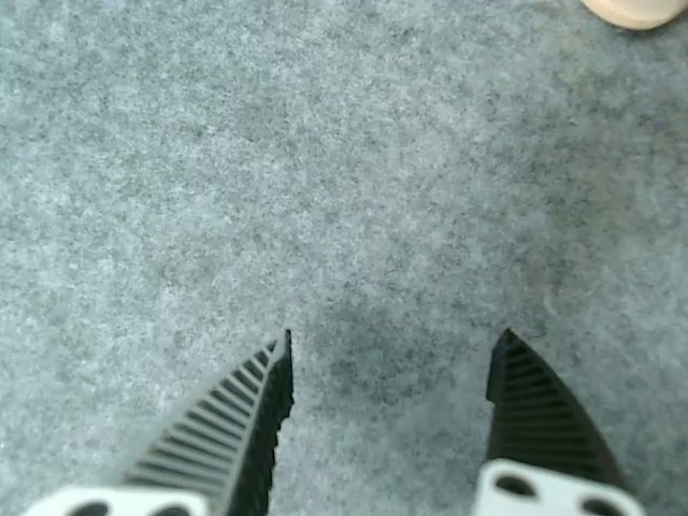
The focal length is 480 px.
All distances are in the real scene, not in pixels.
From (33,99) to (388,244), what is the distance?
0.370 ft

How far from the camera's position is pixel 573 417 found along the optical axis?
0.083 metres

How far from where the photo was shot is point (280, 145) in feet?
0.464

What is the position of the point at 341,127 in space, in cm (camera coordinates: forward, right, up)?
(14.2, 0.0, 3.7)

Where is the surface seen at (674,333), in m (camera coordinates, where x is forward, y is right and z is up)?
(0.137, 0.093, -0.022)

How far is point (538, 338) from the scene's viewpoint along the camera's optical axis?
0.451ft

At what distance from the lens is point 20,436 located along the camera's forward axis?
138 millimetres

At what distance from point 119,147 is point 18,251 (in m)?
0.042

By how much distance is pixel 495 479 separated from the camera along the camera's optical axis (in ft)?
0.226

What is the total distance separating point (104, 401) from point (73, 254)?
0.141ft

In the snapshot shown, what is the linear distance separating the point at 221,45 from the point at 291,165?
0.041 m

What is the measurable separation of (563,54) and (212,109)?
0.341ft

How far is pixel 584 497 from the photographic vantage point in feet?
0.213

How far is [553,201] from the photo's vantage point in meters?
0.139

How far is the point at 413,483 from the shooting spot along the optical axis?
5.35 inches

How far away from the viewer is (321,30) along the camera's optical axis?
14.4 centimetres

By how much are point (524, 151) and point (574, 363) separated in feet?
0.203

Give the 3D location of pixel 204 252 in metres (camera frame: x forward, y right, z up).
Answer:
(0.140, -0.040, 0.001)
